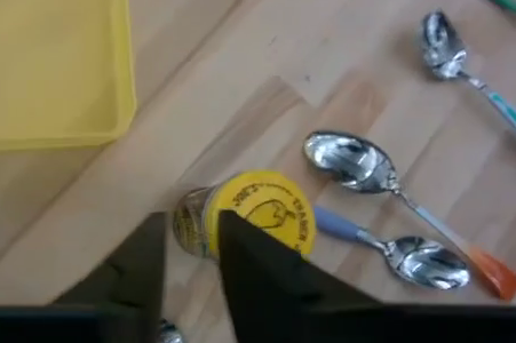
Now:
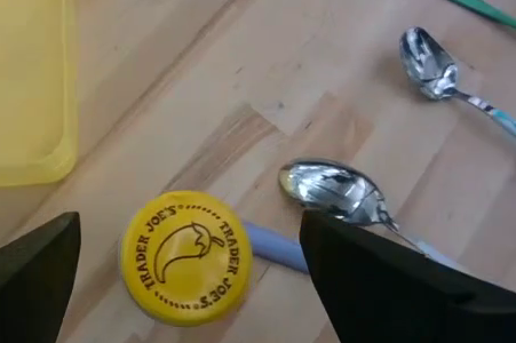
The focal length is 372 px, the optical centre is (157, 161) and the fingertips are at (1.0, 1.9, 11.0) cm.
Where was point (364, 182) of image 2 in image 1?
[375, 152]
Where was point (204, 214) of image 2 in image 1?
[280, 191]
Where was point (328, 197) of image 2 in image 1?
[342, 163]
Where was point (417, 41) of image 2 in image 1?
[436, 30]
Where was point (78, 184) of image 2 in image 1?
[123, 147]
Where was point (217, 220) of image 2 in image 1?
[291, 196]
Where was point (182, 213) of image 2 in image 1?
[262, 190]
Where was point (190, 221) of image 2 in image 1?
[269, 197]
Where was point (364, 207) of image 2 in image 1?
[376, 175]
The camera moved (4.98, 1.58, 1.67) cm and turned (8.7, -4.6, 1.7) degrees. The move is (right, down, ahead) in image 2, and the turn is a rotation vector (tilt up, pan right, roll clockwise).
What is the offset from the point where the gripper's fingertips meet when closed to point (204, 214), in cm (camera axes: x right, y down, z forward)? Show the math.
Same point in image 1: (280, 191)
Lens distortion: small
Corrected for the turn = (280, 191) rotated by (-8.7, 4.6, -1.7) degrees = (319, 247)
Parallax in x = 319 - 204 = 115 px
Pixels from centre = 319 - 157 = 162 px
Depth = (focal length * move right - pixels from centre * move ahead) / parallax = (372 * 4.98 - 162 * 1.67) / 115 = (1852.56 - 270.54) / 115 = 1582.02 / 115 = 13.8 cm
Right of the camera = (x - centre x) * depth / focal length = (204 - 157) * 13.8 / 372 = 1.7 cm
Down from the camera = (y - centre y) * depth / focal length = (214 - 161) * 13.8 / 372 = 2.0 cm
Offset = (right, down, depth) - fingertips = (1.7, 2.0, 13.8) - (1.0, 1.9, 11.0) = (0.7, 0.1, 2.8) cm
Would the fingertips close on that exact spot? no
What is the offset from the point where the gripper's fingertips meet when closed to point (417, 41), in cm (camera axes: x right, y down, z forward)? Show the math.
Same point in image 1: (436, 30)
Lens distortion: small
Corrected for the turn = (436, 30) rotated by (-8.7, 4.6, -1.7) degrees = (468, 76)
Parallax in x = 468 - 417 = 51 px
Pixels from centre = 468 - 157 = 311 px
Depth = (focal length * move right - pixels from centre * move ahead) / parallax = (372 * 4.98 - 311 * 1.67) / 51 = (1852.56 - 519.37) / 51 = 1333.19 / 51 = 26.1 cm
Right of the camera: about 18.4 cm
Down from the camera: about -8.5 cm
Offset = (right, down, depth) - fingertips = (18.4, -8.5, 26.1) - (1.0, 1.9, 11.0) = (17.4, -10.4, 15.1) cm
Would the fingertips close on that exact spot? no
